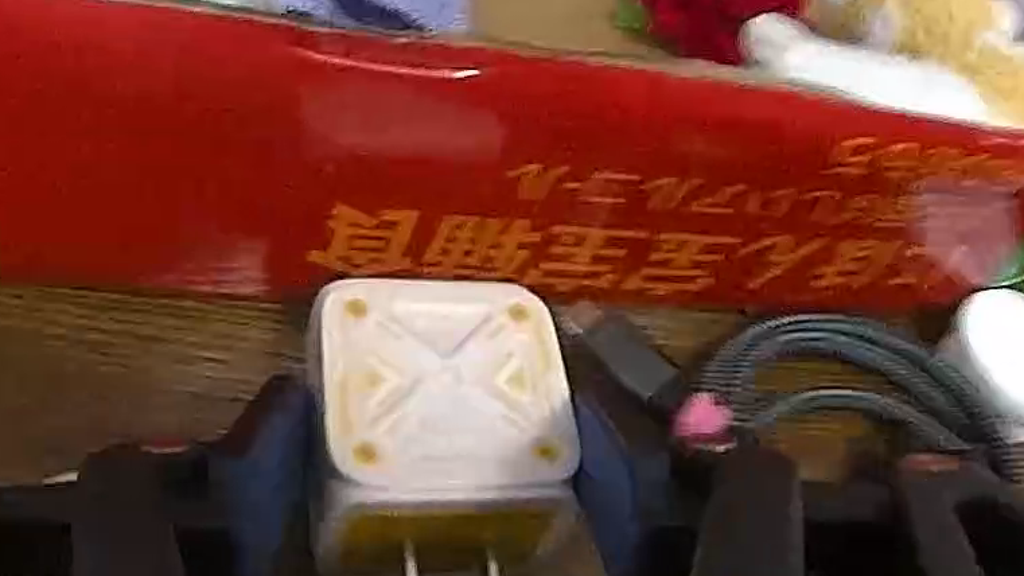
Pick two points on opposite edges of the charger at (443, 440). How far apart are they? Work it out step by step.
Real size: about 4.5 cm
Edge pixels: (443, 281), (443, 571)
Size in the image = 571 - 281 = 290 px
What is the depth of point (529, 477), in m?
0.134
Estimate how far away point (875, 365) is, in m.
0.213
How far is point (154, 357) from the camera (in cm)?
17.9
